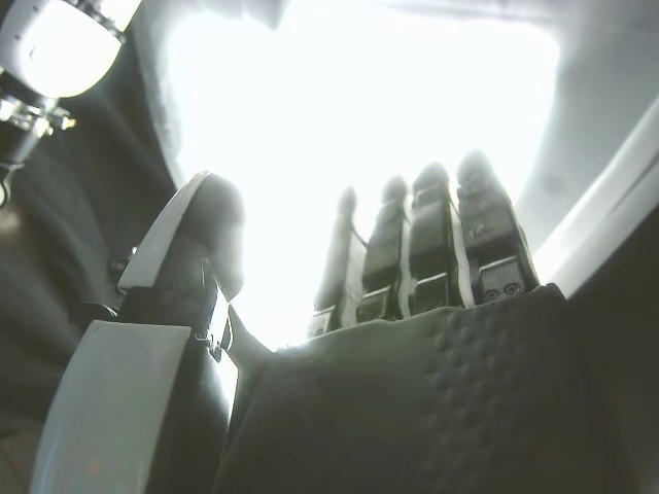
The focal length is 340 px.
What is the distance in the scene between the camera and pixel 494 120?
1.000 ft

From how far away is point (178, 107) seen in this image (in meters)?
0.494

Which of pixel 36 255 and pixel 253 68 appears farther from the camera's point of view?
pixel 36 255

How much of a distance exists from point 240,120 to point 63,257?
1.481 ft

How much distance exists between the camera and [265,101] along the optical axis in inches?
16.53

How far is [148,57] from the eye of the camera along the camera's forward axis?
46.3cm

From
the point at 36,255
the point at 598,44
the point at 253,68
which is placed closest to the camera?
the point at 598,44

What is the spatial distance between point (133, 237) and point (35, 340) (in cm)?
30.9

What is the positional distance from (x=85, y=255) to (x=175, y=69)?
401 millimetres

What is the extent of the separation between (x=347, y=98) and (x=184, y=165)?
0.337 metres

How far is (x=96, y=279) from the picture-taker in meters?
0.666

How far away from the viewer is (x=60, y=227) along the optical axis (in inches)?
23.09

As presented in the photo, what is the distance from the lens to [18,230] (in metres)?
0.562

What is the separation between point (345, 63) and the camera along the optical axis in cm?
34.7

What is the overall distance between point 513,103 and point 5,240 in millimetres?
785

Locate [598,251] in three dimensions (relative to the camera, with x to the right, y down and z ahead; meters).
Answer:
(0.217, -0.010, 0.298)

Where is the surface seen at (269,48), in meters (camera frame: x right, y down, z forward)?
(-0.094, -0.240, 0.379)

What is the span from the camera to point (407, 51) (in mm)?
313

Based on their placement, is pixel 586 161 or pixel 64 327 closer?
pixel 586 161

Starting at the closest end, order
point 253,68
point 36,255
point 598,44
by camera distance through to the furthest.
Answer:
point 598,44 < point 253,68 < point 36,255

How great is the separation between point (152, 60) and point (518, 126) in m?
0.481

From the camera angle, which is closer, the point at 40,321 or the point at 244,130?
the point at 244,130

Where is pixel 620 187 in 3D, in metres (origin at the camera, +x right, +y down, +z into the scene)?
(0.216, -0.061, 0.271)
